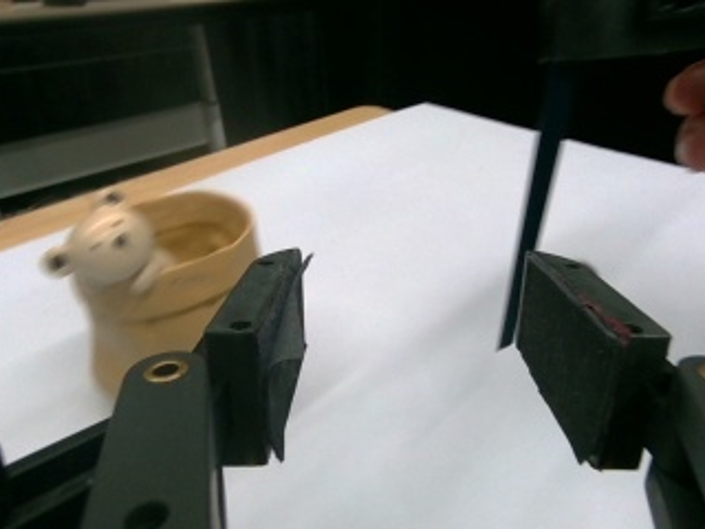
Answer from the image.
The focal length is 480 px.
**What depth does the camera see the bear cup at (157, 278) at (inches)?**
Roughly 7.0 inches.

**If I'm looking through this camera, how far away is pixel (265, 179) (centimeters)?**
43.1 centimeters or so.

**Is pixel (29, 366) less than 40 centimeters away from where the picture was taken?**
Yes.

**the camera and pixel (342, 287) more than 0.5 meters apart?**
No.

